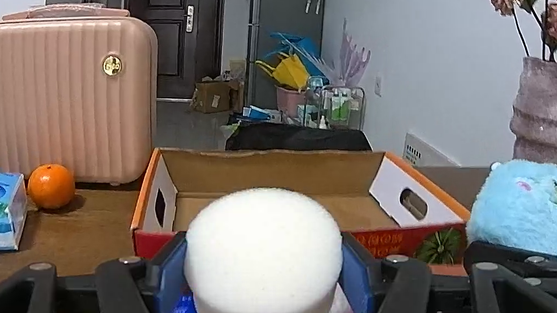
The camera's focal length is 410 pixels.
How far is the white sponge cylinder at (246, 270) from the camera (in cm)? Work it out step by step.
Real span ≈ 4.8 cm
Edge pixels: (184, 270), (340, 270)
Span in the image = 340 - 184 = 156 px
Depth = focal length · real span / span in the image = 410 · 4.8 / 156 = 12.6 cm
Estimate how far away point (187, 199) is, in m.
0.539
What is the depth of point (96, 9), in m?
0.548
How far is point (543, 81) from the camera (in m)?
0.585
